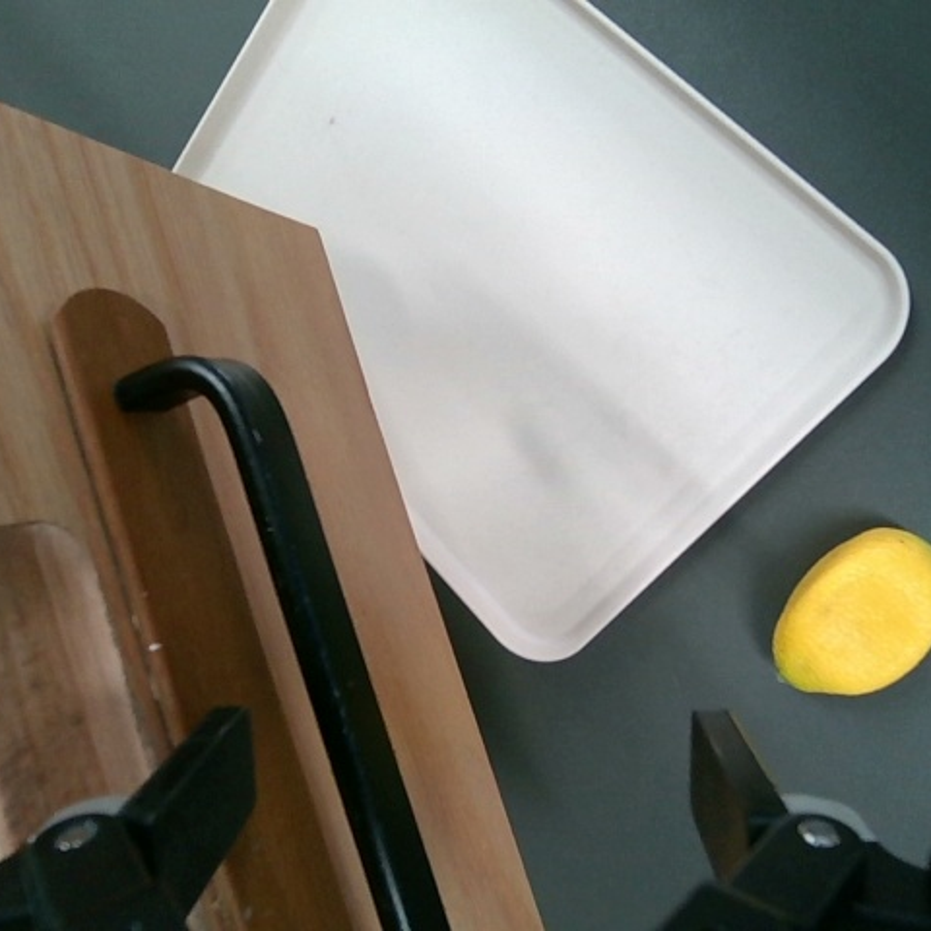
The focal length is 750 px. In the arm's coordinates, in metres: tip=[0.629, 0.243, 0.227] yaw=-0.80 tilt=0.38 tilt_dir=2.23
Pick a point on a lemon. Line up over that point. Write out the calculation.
Lemon: at (864, 615)
Spot straight below the gripper: (669, 530)
Error right in the picture ≈ 0.088 m
Error up in the picture ≈ -0.026 m
Picture right, in the arm's axes = (cos(yaw), sin(yaw)) = (cos(-0.80), sin(-0.80)) = (0.697, -0.717)
Picture up, in the arm's axes = (-sin(yaw), cos(yaw)) = (0.717, 0.697)
Move = error right × picture right + error up × picture up = 0.088 × (0.697, -0.717) + (-0.026) × (0.717, 0.697) = (0.043, -0.081) m
Goal = tip + move = (0.629, 0.243) + (0.043, -0.081) = (0.672, 0.162) m
Distance to move = √(0.043² + (-0.081)²) = 0.092 m
Lined up already (within 0.02 m)? 0.092 ≥ 0.02, so no
